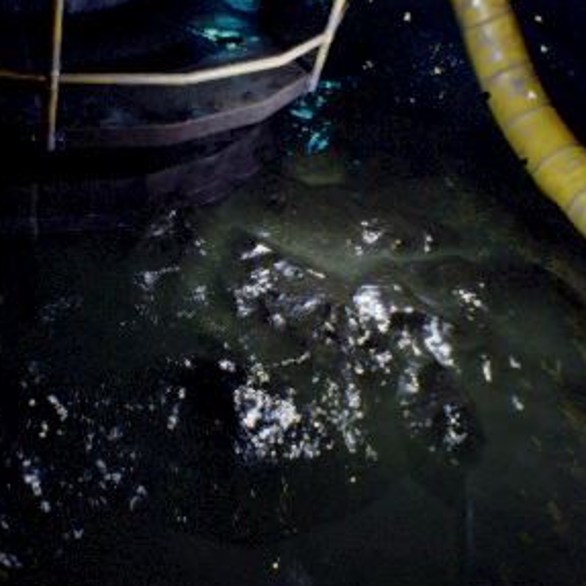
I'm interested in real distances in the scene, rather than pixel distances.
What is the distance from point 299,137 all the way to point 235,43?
41.2 inches

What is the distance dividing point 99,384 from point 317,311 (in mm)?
1172

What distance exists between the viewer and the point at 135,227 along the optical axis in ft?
12.0

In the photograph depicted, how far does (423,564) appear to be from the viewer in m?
2.98

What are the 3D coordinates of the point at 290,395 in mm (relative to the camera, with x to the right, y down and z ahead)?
(-29, 486, 3186)

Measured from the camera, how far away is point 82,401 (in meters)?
2.86

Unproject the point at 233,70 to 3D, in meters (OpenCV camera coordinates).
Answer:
(-0.31, -1.11, 3.22)

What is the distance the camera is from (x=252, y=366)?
324 centimetres

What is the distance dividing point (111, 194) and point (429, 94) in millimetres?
4382

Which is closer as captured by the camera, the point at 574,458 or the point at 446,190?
the point at 574,458

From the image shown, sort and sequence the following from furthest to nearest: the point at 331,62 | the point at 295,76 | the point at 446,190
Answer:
the point at 331,62
the point at 446,190
the point at 295,76

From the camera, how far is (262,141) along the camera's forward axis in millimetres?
4801

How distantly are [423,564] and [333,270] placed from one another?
1.72 meters

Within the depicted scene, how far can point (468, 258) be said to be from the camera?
4.67 metres

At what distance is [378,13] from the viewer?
8.36m

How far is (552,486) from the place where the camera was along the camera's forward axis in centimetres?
335

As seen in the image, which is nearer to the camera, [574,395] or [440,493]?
[440,493]

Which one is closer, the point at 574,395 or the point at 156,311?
the point at 156,311

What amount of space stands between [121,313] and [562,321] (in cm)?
269

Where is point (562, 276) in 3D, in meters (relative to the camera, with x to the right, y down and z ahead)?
(1.78, -0.12, 4.82)

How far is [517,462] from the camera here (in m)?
3.41

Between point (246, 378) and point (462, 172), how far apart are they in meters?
3.13

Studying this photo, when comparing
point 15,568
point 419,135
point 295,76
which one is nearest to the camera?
point 15,568
